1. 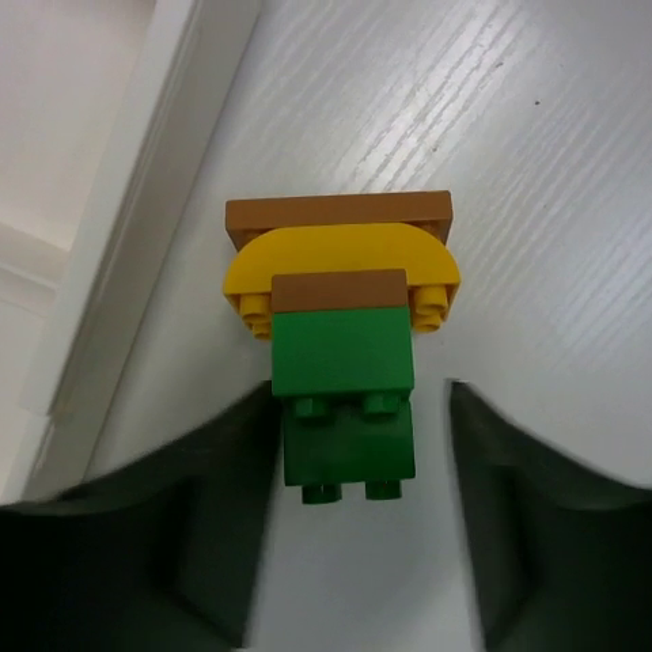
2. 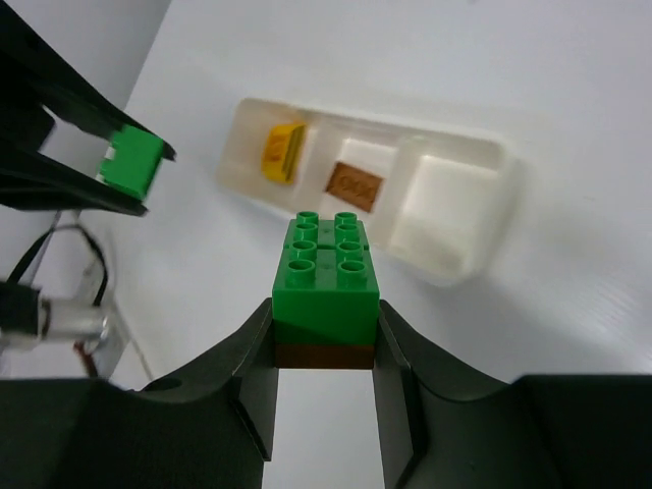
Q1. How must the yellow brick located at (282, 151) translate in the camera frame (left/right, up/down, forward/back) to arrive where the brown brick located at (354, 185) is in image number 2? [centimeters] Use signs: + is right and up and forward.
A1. +7.1, -4.4, -5.4

